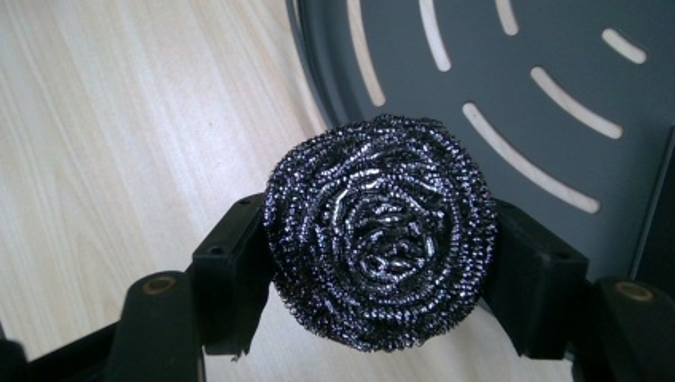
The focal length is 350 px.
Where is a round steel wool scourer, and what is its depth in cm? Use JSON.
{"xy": [381, 210], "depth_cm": 6.5}
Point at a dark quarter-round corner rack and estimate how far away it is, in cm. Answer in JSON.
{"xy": [542, 75], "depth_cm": 18.3}
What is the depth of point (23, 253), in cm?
21.2
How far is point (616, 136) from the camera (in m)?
0.179
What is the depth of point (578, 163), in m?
0.179
